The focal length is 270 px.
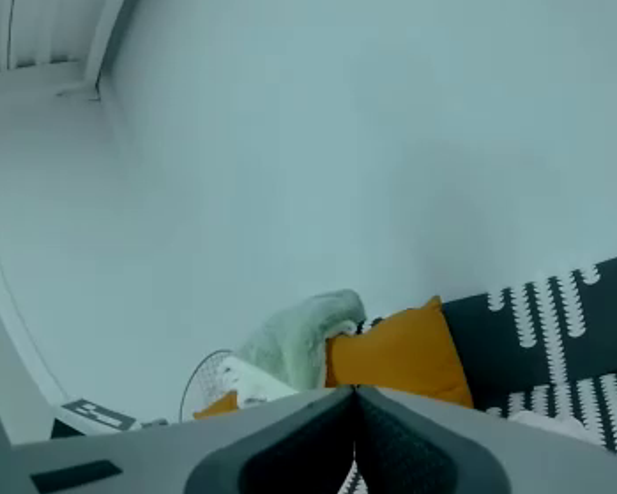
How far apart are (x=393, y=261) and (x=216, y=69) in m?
1.060

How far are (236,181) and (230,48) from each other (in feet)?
1.798

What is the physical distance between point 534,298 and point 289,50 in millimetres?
1078

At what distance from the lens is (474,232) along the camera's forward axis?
2.101 ft

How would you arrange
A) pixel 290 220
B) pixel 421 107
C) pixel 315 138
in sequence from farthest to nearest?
1. pixel 290 220
2. pixel 315 138
3. pixel 421 107

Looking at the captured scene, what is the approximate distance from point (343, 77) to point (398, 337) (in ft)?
2.577

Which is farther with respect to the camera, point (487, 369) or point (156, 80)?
point (156, 80)

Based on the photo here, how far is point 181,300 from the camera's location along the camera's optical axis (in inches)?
66.65

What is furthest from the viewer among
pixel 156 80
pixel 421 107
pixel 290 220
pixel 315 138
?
pixel 156 80

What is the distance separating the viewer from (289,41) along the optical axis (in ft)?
2.586

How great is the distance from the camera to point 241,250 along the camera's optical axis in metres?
1.223

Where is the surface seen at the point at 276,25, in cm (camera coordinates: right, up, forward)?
(-13.6, 77.3, 79.4)

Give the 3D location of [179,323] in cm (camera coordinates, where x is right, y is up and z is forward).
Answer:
(-78.4, -44.9, 153.5)

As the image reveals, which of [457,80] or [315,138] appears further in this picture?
[315,138]

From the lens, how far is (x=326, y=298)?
3.061 ft

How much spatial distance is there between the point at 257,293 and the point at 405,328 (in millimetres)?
750

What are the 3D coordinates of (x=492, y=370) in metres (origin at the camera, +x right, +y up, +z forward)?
(0.530, -0.369, 0.625)

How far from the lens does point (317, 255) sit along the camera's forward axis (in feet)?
3.226

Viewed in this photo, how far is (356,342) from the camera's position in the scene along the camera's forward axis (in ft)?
2.573

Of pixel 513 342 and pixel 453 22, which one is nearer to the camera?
pixel 453 22

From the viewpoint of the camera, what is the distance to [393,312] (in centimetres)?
88.1

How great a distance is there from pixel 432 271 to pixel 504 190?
12.56 inches

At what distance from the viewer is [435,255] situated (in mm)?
730
